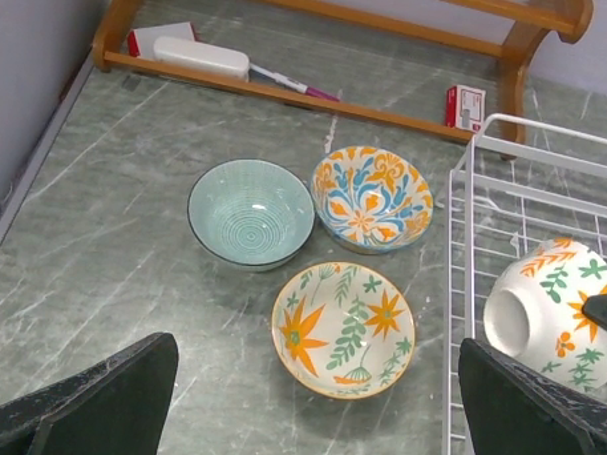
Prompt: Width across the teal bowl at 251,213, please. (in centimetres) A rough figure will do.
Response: 11 centimetres.

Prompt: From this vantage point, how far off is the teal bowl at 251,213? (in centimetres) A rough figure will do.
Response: 49 centimetres.

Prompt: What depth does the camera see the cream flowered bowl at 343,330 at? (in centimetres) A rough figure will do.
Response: 47 centimetres.

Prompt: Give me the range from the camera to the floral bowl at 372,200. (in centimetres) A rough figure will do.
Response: 55 centimetres.

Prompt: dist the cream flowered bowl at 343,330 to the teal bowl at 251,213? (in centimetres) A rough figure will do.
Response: 14 centimetres.

